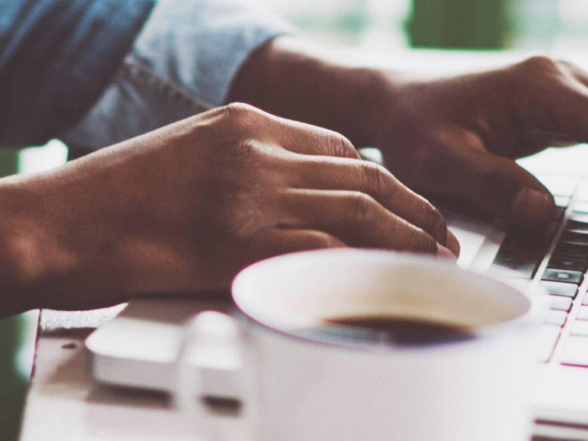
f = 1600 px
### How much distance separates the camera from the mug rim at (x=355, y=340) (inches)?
Approximately 15.9 inches

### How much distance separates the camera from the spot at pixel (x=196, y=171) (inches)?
Approximately 24.1 inches

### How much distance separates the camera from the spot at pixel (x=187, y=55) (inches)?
Approximately 39.1 inches

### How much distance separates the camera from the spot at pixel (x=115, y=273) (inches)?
Approximately 23.6 inches

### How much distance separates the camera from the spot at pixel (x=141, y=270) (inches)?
Approximately 23.7 inches

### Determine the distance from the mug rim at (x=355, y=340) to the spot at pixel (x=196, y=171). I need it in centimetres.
Approximately 22.0 centimetres

